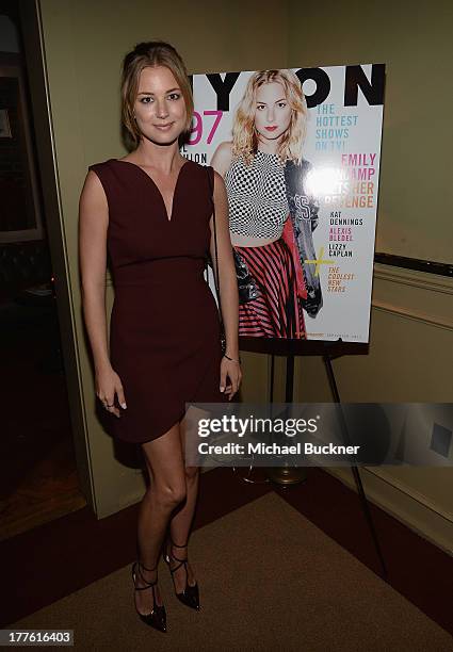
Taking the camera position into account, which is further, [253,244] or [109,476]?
[109,476]

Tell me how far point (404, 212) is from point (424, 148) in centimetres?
26

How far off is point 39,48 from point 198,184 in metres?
0.77

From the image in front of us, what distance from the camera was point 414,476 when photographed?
238 centimetres

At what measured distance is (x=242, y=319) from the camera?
222cm

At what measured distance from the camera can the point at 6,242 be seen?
200 inches

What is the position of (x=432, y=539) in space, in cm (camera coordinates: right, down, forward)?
(91, 94, 232)

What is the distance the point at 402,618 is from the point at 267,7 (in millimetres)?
2615

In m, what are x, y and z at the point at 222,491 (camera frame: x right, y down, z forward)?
(-0.02, 0.84, 2.68)

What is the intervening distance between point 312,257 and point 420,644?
1.44 meters

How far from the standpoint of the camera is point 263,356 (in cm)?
294

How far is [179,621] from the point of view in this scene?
6.37 ft

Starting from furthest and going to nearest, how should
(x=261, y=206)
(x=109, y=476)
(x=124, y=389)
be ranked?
(x=109, y=476) > (x=261, y=206) > (x=124, y=389)

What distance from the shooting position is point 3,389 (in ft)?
12.9

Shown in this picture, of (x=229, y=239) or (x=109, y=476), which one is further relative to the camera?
(x=109, y=476)

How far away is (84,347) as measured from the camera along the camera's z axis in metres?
2.27

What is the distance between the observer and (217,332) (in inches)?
73.6

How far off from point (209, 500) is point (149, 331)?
126 centimetres

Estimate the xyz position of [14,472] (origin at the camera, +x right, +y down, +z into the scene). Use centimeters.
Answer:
(-117, 81, 291)

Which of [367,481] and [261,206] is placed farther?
[367,481]

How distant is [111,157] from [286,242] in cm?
80

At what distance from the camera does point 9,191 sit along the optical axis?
5.12 metres

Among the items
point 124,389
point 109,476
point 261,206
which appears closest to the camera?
point 124,389
